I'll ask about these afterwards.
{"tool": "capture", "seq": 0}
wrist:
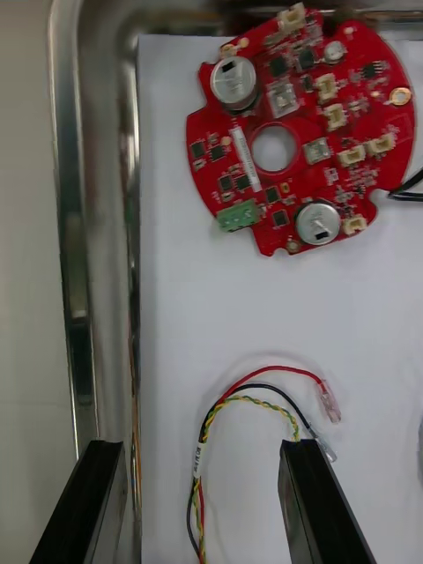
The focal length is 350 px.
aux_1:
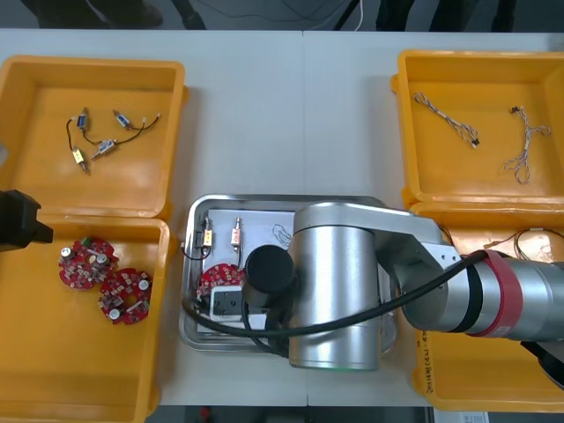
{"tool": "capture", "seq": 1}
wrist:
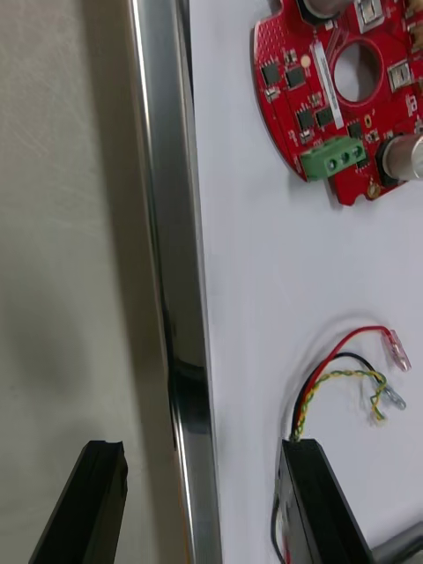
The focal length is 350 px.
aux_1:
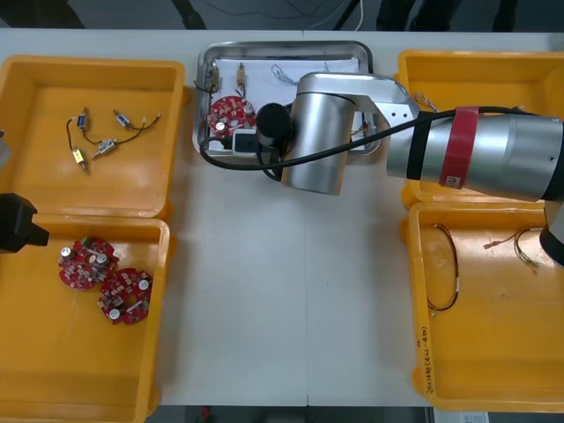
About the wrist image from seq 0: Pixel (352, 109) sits 134 mm from the camera.
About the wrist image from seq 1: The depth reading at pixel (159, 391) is 132 mm.
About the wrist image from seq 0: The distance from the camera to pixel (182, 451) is 189 mm.
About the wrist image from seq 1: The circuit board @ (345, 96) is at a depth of 125 mm.
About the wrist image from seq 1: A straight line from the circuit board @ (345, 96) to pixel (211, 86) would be 51 mm long.
